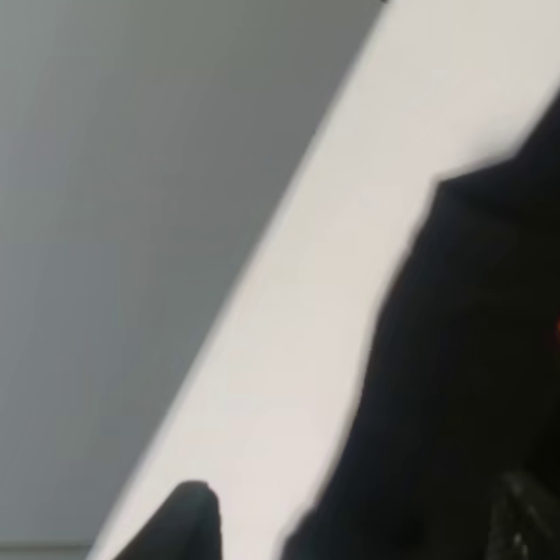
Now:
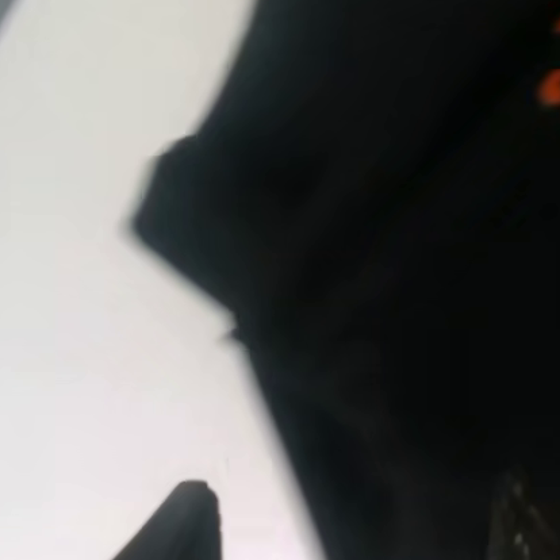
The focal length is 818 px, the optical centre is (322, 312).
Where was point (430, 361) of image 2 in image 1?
out of view
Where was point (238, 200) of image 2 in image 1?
[438, 411]
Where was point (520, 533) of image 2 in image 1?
on the gripper
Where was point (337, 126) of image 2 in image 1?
[516, 339]
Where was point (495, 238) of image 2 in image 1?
out of view
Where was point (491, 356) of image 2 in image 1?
out of view
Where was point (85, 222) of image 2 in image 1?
[308, 442]
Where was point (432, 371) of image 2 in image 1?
out of view
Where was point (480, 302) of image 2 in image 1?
out of view
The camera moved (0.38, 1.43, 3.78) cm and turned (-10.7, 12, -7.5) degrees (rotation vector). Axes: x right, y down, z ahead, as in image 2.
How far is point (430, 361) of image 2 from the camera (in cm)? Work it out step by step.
Same point in image 1: out of view, so can't triangulate
Estimated depth ≈ 20.1 cm
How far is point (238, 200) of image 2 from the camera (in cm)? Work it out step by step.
Same point in image 1: (438, 411)
Lens distortion: small
Corrected for the turn = (438, 411) rotated by (10.7, -12, 7.5) degrees = (262, 260)
Disparity in y = 260 − 200 = 60 px
Pixels from centre = 260 − 312 = -52 px
Depth = (focal length × move down − pixels from centre × move ahead) / disparity = (818 × 1.43 − (-52) × 3.78) / 60 = (1169.74 − (-196.56)) / 60 = 1366.3 / 60 = 22.8 cm
